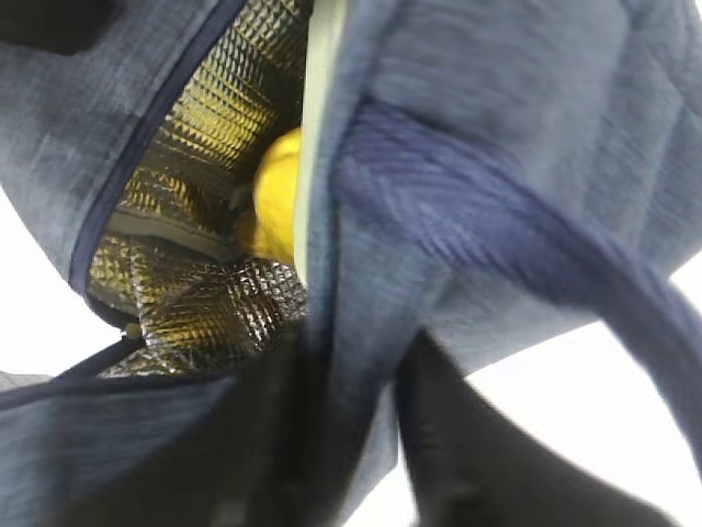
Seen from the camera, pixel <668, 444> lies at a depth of 0.244 m.
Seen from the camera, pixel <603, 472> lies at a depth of 0.252 m.
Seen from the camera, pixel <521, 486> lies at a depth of 0.063 m.
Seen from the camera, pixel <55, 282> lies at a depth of 0.372 m.
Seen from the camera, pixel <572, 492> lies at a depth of 0.061 m.
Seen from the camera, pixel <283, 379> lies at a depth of 0.095 m.
